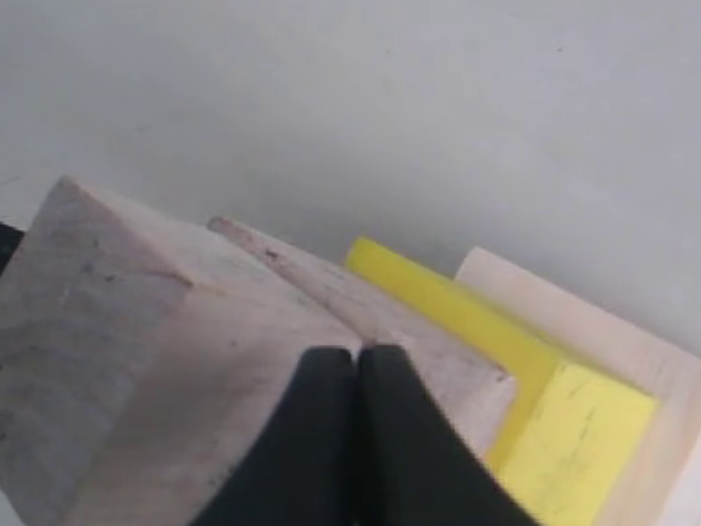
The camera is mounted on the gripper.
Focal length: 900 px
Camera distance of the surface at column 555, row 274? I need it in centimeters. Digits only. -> 34.1
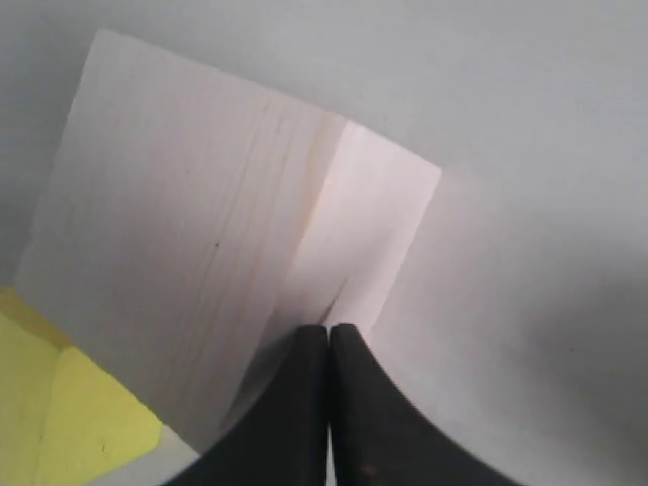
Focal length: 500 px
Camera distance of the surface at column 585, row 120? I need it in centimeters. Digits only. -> 14.9
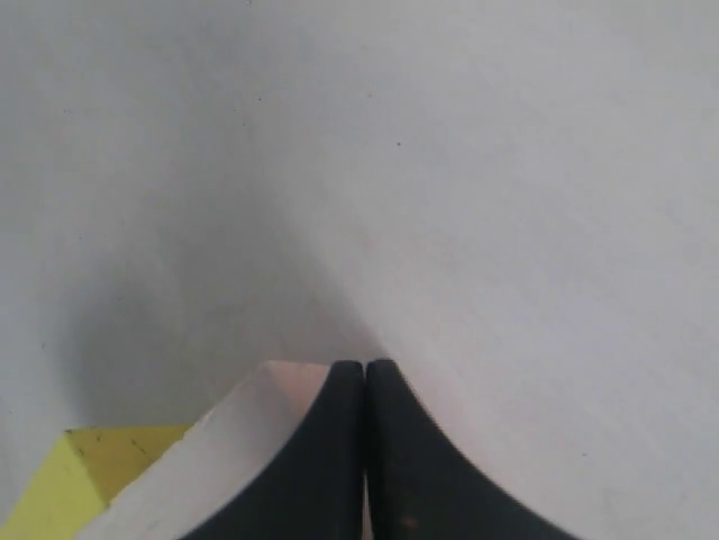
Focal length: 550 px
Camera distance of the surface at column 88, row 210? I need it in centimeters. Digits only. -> 32.6
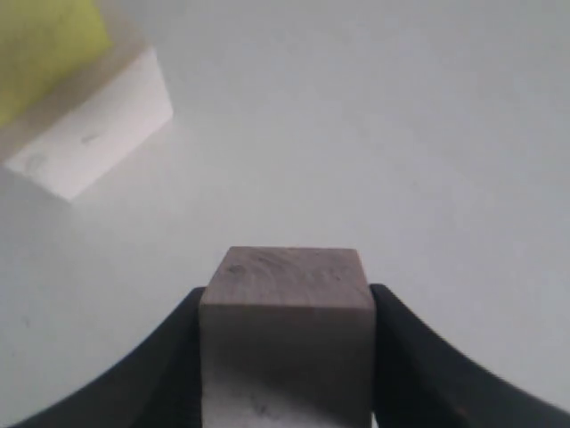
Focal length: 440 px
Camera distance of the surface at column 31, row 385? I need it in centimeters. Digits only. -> 24.8
